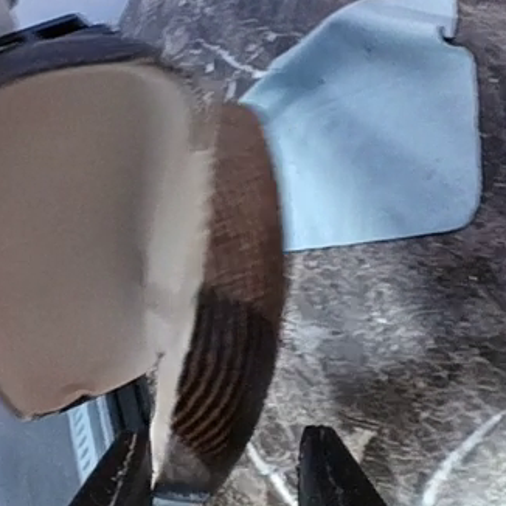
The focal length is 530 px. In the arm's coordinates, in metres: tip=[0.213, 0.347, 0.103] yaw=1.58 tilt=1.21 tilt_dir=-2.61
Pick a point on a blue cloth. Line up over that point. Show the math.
Blue cloth: pixel (379, 134)
Going straight down, the gripper lands at: (226, 451)
Error right in the image ~ -0.023 m (measured in the arm's xy plane; from this camera angle, the point appears right of the landing spot)
Error up in the image ~ 0.125 m
Image right, in the arm's axes = (cos(yaw), sin(yaw)) = (cos(1.58), sin(1.58)) = (-0.009, 1.000)
Image up, in the arm's axes = (-sin(yaw), cos(yaw)) = (-1.000, -0.009)
Move = error right * image right + error up * image up = -0.023 * (-0.009, 1.000) + 0.125 * (-1.000, -0.009) = (-0.125, -0.024) m
New position = tip + move = (0.213, 0.347) + (-0.125, -0.024) = (0.088, 0.323) m
Distance to move = sqrt((-0.125)**2 + (-0.024)**2) = 0.127 m
Lined up to begin with (within 0.02 m)? 0.127 >= 0.02, so no
